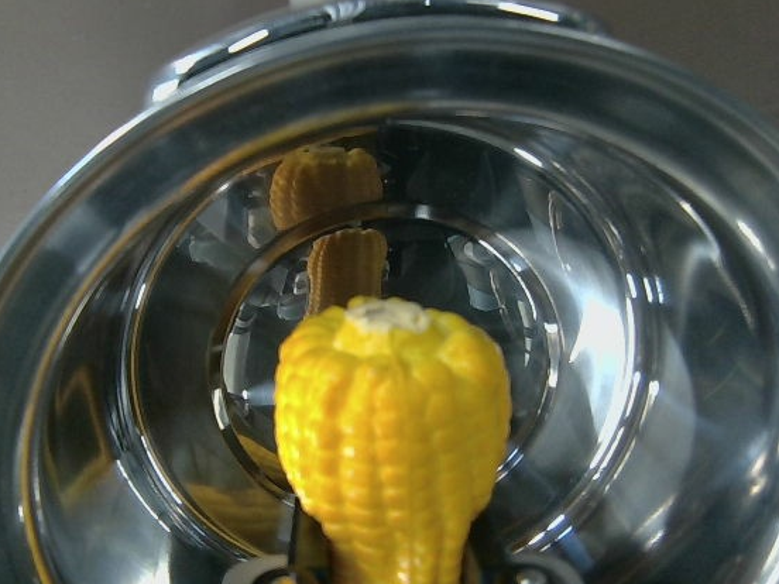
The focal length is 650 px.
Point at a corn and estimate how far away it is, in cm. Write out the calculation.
Location: (393, 390)
Opposite edges: (281, 463), (498, 463)
Size in pixels = 498 - 281 = 217 px
Physical size ~ 4.4 cm
Distance from the camera = focal length * physical size / size in pixels = 650 * 4.4 / 217 = 13.2 cm
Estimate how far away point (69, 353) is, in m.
0.169
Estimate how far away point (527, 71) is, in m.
0.133
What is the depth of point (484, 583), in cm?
11.8
